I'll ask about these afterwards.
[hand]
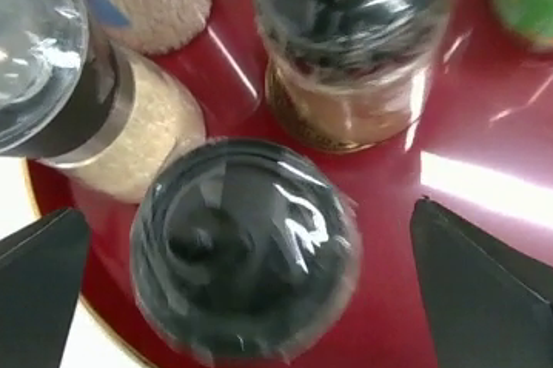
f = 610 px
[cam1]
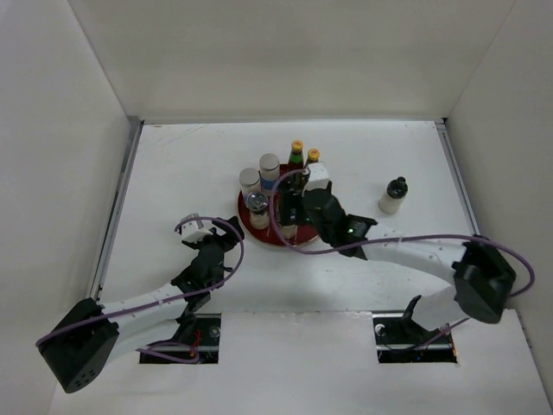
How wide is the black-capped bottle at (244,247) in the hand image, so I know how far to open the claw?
Looks like 68mm.

